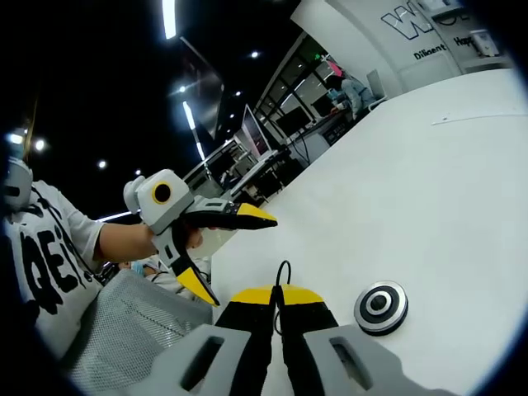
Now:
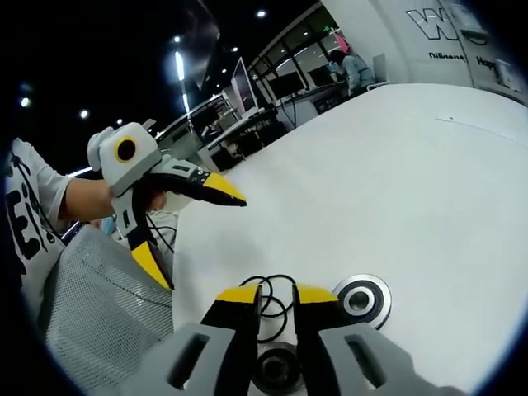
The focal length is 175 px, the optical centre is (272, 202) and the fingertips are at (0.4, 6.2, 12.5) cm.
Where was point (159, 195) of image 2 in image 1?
[195, 234]
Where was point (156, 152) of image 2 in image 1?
[189, 193]
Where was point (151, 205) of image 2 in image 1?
[188, 242]
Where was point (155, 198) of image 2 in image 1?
[191, 236]
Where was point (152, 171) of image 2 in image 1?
[187, 211]
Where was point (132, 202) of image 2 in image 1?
[172, 238]
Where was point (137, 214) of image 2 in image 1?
[178, 247]
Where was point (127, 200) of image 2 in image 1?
[167, 237]
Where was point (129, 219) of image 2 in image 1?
[172, 252]
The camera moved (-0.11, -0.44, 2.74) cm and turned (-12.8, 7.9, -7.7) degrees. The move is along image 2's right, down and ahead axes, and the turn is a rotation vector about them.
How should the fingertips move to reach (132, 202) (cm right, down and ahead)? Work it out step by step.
Match in image 1: (172, 238)
Lens distortion: too large to triangulate
Estimated depth ~ 14.4 cm
Right of the camera ~ -15.1 cm
Down from the camera ~ 0.0 cm
Offset = (right, down, depth) - fingertips = (-15.1, 0.0, 14.4) - (0.4, 6.2, 12.5) = (-15.5, -6.2, 1.9) cm
If I closed now, would that point be between the fingertips? no
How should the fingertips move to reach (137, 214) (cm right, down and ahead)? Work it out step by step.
Match in image 1: (178, 247)
Lens distortion: too large to triangulate
Estimated depth ~ 14.2 cm
Right of the camera ~ -14.1 cm
Down from the camera ~ 1.2 cm
Offset = (right, down, depth) - fingertips = (-14.1, 1.2, 14.2) - (0.4, 6.2, 12.5) = (-14.5, -5.0, 1.7) cm
If I closed now, would that point be between the fingertips? no
